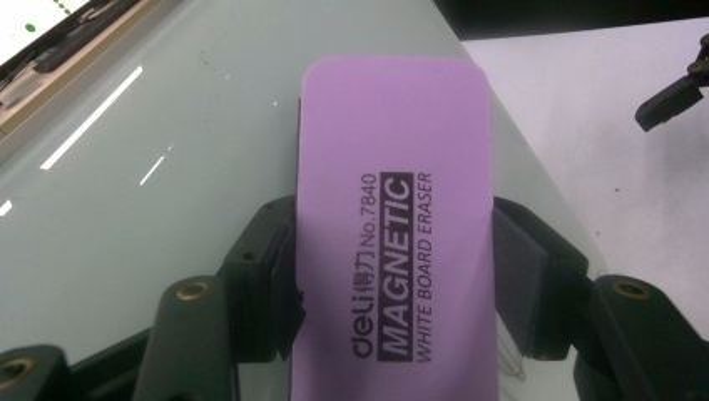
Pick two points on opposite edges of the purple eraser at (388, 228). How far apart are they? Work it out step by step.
True size ~ 4.4 cm
Endpoints: (298, 228), (490, 228)
Size in the image = 490 - 298 = 192 px
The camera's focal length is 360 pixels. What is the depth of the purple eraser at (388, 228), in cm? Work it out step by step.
Distance = focal length * true size / size in the image = 360 * 4.4 / 192 = 8.3 cm
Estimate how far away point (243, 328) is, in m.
0.07
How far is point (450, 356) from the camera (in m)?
0.08
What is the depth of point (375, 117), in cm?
8.6
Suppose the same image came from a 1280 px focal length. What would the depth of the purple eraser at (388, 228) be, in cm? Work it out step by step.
Distance = focal length * true size / size in the image = 1280 * 4.4 / 192 = 29.3 cm
